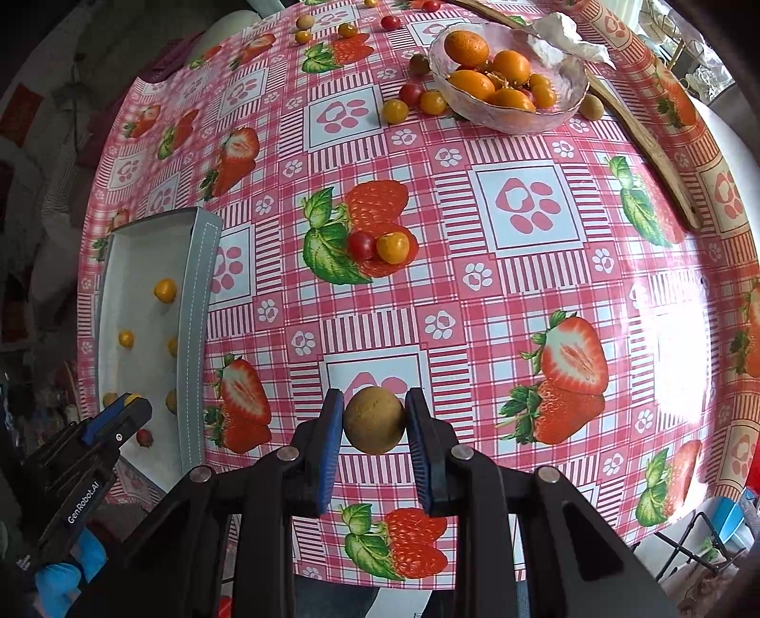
Not the length, the width: how wide is the yellow tomato? Report lengths in cm. Roughly is fine. Reply in plain English. -> 2 centimetres
I'd like the distance from the camera to the yellow tomato. Report lengths in cm. Roughly is fine. Reply in plain English. -> Close to 18 centimetres.
What's the spatial distance between the round tan fruit at x=374, y=420 and the desk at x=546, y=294? Report lengths in cm. Roughly is fine. Reply in plain English. -> Estimated: 14 centimetres.
